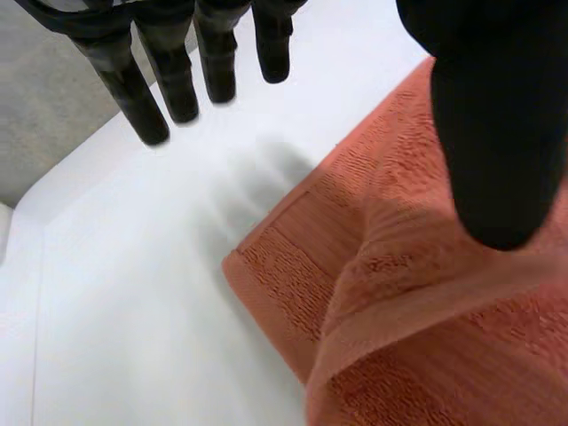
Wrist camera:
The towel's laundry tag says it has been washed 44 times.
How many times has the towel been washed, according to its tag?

44 times

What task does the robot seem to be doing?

It seems to be handling or folding a towel on a white table.

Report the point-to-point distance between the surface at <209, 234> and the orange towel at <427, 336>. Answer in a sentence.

It comes to 6.2 inches.

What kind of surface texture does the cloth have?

Fuzzy, looped terry texture

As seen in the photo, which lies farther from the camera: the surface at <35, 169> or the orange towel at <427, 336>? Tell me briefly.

The surface at <35, 169>, by depth.

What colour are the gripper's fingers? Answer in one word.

Black

